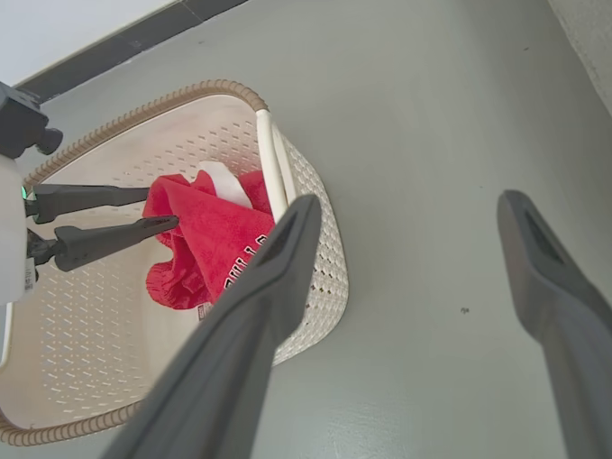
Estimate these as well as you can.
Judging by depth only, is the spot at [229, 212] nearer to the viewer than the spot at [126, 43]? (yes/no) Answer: yes
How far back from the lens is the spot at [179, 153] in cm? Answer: 44.5 cm
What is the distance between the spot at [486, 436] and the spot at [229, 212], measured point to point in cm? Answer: 26.9 cm
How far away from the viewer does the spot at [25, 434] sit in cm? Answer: 34.6 cm
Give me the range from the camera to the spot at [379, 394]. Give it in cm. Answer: 39.2 cm
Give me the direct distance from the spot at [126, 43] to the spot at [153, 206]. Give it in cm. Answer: 38.1 cm
